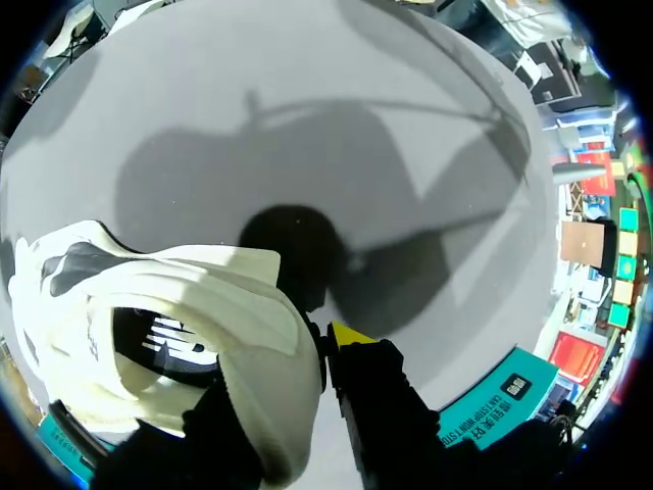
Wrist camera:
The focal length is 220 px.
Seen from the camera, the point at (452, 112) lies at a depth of 17 cm.
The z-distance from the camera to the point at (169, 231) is 12 cm.
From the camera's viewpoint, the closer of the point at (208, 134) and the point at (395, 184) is the point at (208, 134).
